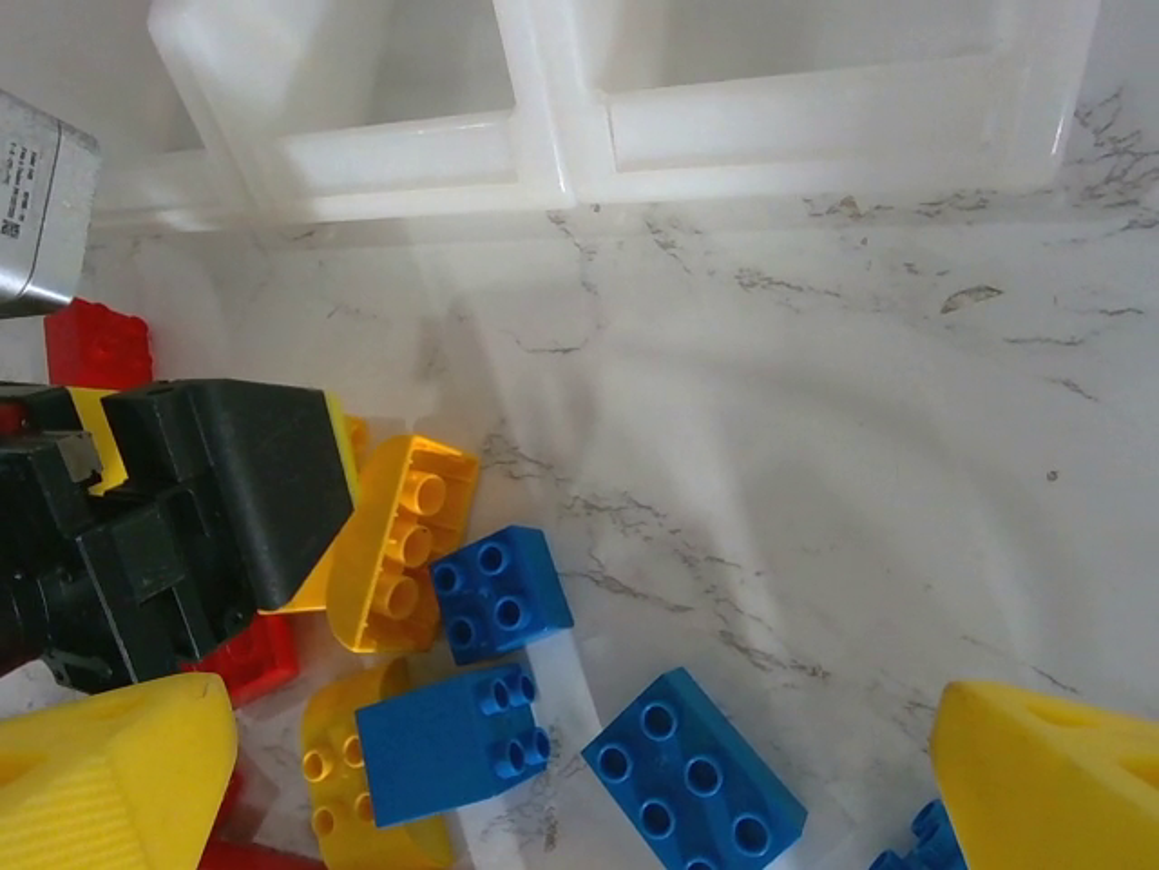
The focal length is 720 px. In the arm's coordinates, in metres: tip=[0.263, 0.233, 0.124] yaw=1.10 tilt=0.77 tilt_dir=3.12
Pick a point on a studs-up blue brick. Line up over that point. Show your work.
Studs-up blue brick: pixel (701, 798)
Where the gripper would land: (746, 666)
Gap right in the picture ≈ -0.009 m
Gap up in the picture ≈ -0.030 m
Picture right, in the arm's axes = (cos(yaw), sin(yaw)) = (cos(1.10), sin(1.10)) = (0.454, 0.891)
Picture up, in the arm's axes = (-sin(yaw), cos(yaw)) = (-0.891, 0.454)
Move = gap right × picture right + gap up × picture up = -0.009 × (0.454, 0.891) + (-0.030) × (-0.891, 0.454) = (0.023, -0.022) m
Target = tip + move = (0.263, 0.233) + (0.023, -0.022) = (0.286, 0.211) m
Length of the move = √(0.023² + (-0.022)²) = 0.032 m
Lined up to begin with (within 0.02 m)? 0.032 ≥ 0.02, so no
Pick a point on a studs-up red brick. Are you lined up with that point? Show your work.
Studs-up red brick: pixel (98, 345)
Where the gripper would land: (746, 666)
Gap right in the picture ≈ -0.247 m
Gap up in the picture ≈ 0.119 m
Picture right, in the arm's axes = (cos(yaw), sin(yaw)) = (cos(1.10), sin(1.10)) = (0.454, 0.891)
Picture up, in the arm's axes = (-sin(yaw), cos(yaw)) = (-0.891, 0.454)
Move = gap right × picture right + gap up × picture up = -0.247 × (0.454, 0.891) + 0.119 × (-0.891, 0.454) = (-0.218, -0.166) m
Target = tip + move = (0.263, 0.233) + (-0.218, -0.166) = (0.045, 0.067) m
Length of the move = √((-0.218)² + (-0.166)²) = 0.274 m
Lined up (within 0.02 m)? 0.274 ≥ 0.02, so no
